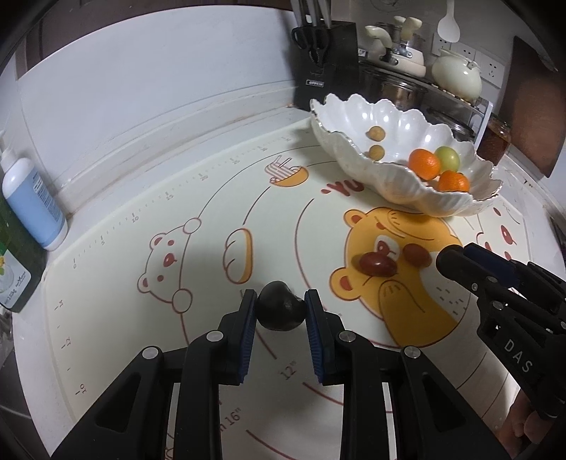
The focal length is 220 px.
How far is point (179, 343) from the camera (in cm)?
13.1
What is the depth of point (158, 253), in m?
0.179
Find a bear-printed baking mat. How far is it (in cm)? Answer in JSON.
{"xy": [148, 197], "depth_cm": 22.9}
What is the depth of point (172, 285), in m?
0.160
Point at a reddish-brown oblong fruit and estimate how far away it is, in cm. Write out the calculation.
Location: (377, 264)
Opposite edges: (376, 277), (379, 252)
Size in the image = √((379 − 376)² + (277 − 252)²) = 25 px
Actual size ≈ 1.9 cm
Distance from the camera = focal length × actual size ÷ size in the image = 220 × 1.9 ÷ 25 = 16.7 cm
